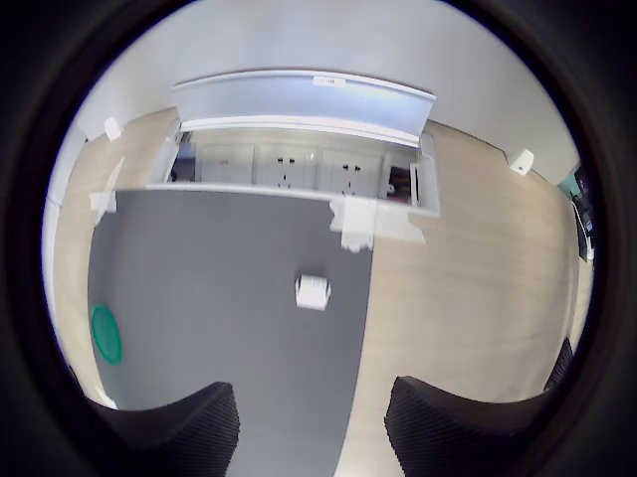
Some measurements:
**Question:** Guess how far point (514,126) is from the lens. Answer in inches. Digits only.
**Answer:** 8.7

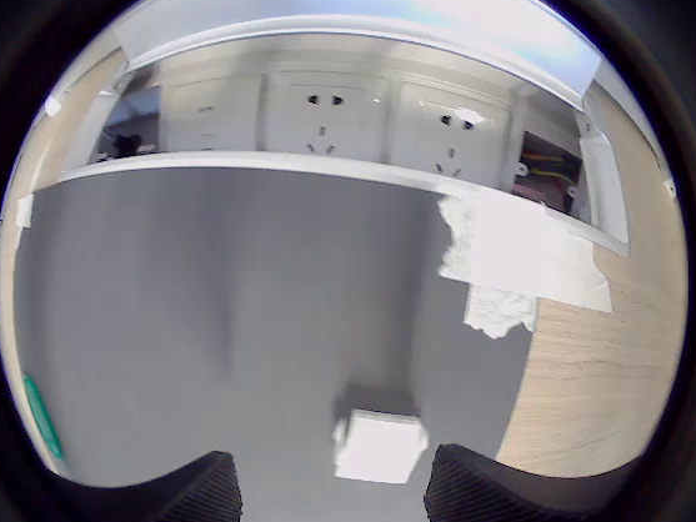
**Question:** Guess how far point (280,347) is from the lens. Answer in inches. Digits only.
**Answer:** 4.5

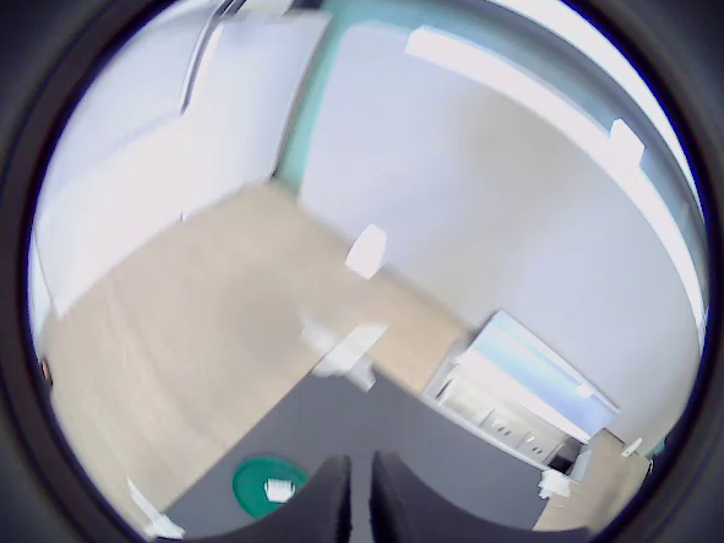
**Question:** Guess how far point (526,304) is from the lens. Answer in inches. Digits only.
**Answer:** 15.2

